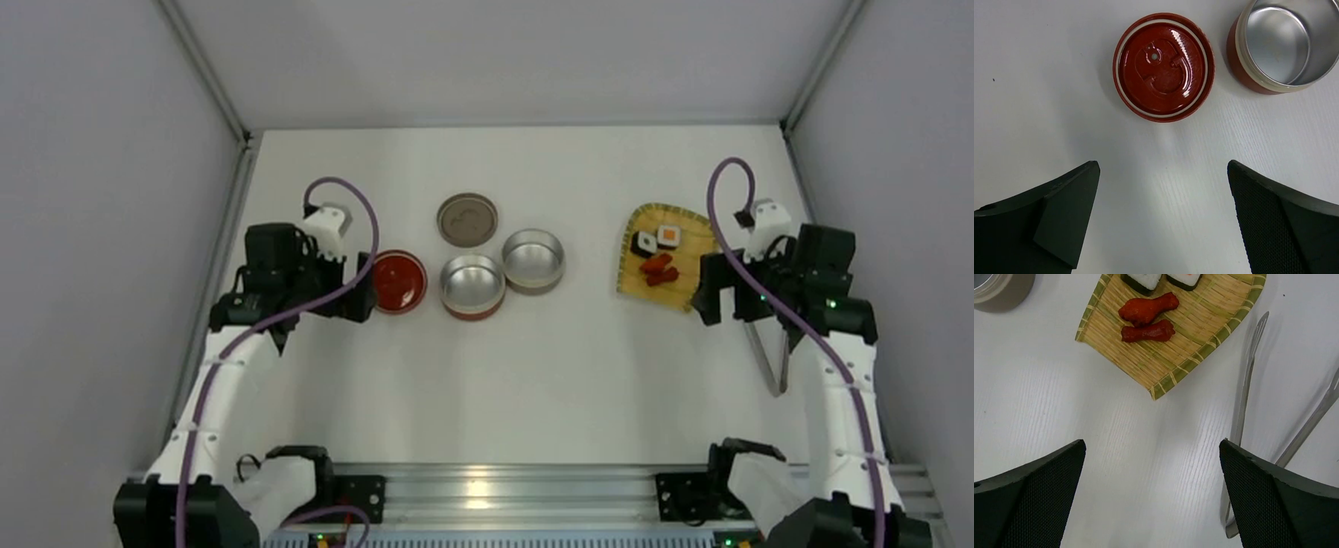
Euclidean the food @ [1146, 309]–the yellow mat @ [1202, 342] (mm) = 73
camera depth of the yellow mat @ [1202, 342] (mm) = 260
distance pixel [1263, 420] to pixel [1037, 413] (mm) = 301
